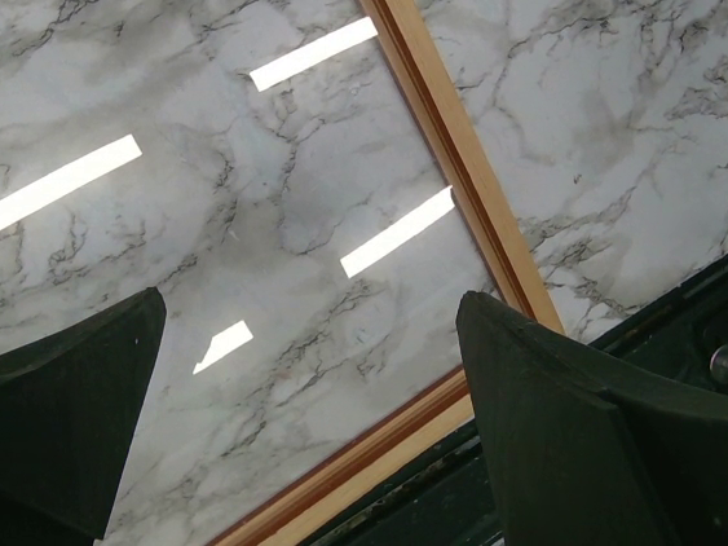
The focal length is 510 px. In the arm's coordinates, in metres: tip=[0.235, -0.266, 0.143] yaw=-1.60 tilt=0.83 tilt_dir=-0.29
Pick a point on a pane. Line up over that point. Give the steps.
Pane: pixel (67, 42)
Spot straight below the gripper: (257, 259)
Error right in the image ~ -0.088 m
Error up in the image ~ 0.105 m
Image right, in the arm's axes = (cos(yaw), sin(yaw)) = (cos(-1.60), sin(-1.60)) = (-0.029, -1.000)
Image up, in the arm's axes = (-sin(yaw), cos(yaw)) = (1.000, -0.029)
Move = error right * image right + error up * image up = -0.088 * (-0.029, -1.000) + 0.105 * (1.000, -0.029) = (0.108, 0.085) m
New position = tip + move = (0.235, -0.266) + (0.108, 0.085) = (0.343, -0.181) m
Length of the move = sqrt(0.108**2 + 0.085**2) = 0.137 m
Lined up before moving (within 0.02 m)? 0.137 >= 0.02, so no
